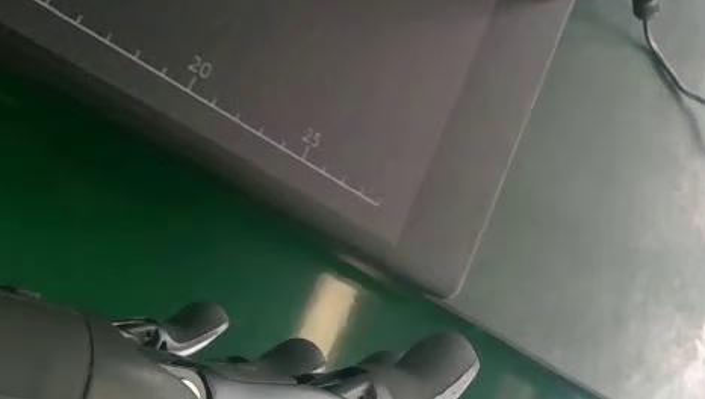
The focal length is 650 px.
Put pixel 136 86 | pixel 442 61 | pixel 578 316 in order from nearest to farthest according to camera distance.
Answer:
pixel 136 86
pixel 442 61
pixel 578 316

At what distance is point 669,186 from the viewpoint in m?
0.342

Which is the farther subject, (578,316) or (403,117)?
(578,316)

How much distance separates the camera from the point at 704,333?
38.0cm

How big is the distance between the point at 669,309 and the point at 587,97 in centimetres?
13.3

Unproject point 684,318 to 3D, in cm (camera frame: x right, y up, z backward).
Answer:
(17.8, -6.4, -36.5)

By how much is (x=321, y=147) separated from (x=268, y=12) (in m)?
0.040

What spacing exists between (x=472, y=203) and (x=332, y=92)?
0.222 ft

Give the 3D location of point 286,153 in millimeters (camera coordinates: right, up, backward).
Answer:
(-18, 13, -179)

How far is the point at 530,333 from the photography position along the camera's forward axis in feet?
0.963

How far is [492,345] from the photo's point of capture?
0.985 ft

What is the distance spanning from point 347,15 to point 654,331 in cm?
25.8

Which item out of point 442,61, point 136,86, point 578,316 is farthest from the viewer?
point 578,316

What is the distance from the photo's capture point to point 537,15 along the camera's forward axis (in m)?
0.234

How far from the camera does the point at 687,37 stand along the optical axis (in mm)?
339

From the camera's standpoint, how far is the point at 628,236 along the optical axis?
0.327 m

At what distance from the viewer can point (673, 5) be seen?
330mm

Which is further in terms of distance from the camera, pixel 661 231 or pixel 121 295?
pixel 661 231

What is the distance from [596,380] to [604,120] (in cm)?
12.6

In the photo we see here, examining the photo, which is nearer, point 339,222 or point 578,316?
point 339,222

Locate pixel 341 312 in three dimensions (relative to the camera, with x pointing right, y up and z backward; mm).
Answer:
(-5, -43, -250)

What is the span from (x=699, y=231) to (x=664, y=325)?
55 mm

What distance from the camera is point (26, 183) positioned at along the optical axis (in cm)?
18.0
